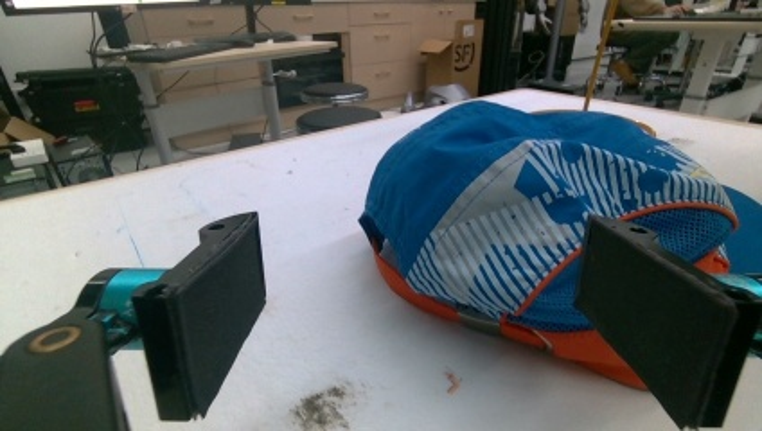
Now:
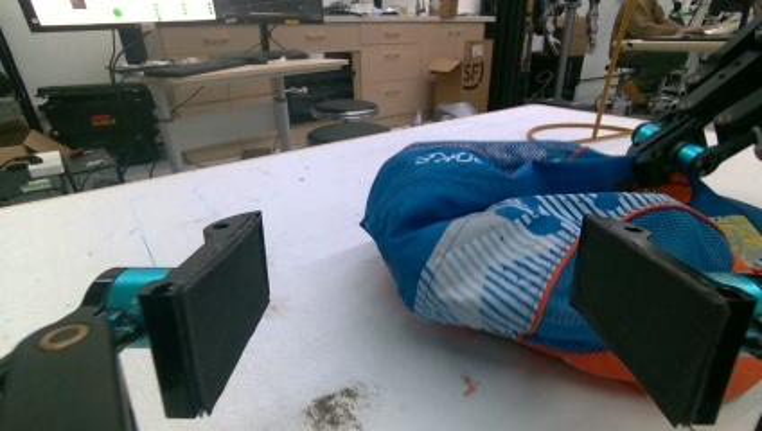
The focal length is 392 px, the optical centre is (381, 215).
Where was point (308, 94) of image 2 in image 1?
[296, 77]
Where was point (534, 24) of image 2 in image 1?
[525, 2]
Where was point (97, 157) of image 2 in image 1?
[82, 144]
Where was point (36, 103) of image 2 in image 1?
[16, 88]
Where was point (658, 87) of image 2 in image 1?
[649, 66]
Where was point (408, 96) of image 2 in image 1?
[399, 78]
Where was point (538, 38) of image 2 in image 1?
[529, 17]
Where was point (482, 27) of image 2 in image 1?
[473, 7]
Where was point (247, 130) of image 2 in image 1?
[235, 115]
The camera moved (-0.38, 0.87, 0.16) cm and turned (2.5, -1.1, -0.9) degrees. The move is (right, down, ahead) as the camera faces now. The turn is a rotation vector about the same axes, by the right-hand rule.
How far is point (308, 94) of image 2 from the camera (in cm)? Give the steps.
In image 1: (296, 77)
Lens distortion: small
Corrected for the turn = (296, 77) rotated by (-2.5, 1.1, 0.9) degrees = (307, 95)
Shift in x = 307 − 308 = -1 px, too small to triangulate
Estimated depth ≈ 279.6 cm
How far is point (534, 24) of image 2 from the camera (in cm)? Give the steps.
In image 1: (525, 2)
Lens distortion: small
Corrected for the turn = (525, 2) rotated by (-2.5, 1.1, 0.9) degrees = (533, 25)
Shift in x = 533 − 534 = -1 px, too small to triangulate
Estimated depth ≈ 350.2 cm
